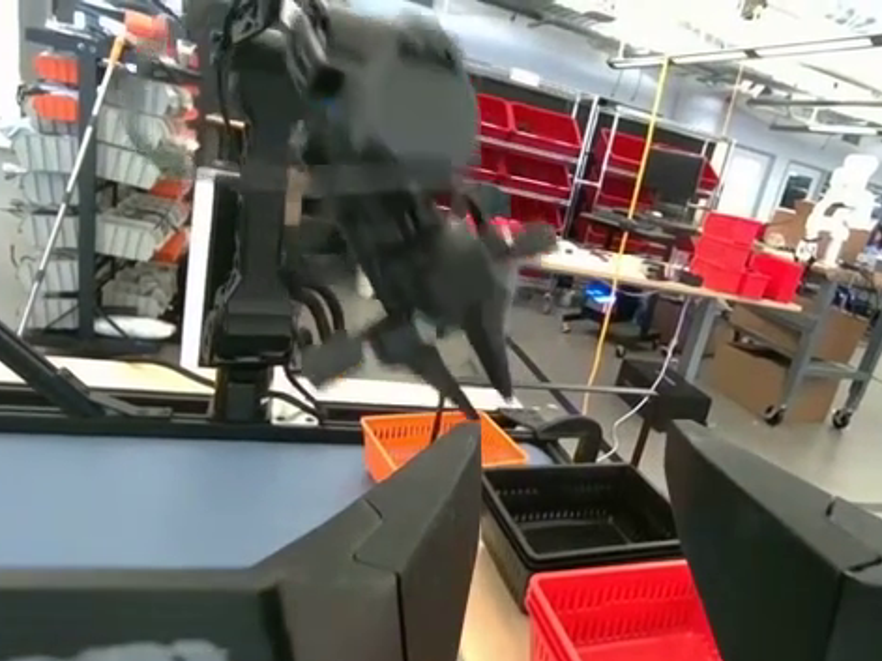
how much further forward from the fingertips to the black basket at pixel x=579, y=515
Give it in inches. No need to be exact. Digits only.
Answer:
13
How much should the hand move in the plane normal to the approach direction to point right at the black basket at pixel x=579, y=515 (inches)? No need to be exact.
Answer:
right 2, then down 11
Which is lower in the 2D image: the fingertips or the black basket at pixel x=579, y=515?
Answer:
the black basket at pixel x=579, y=515
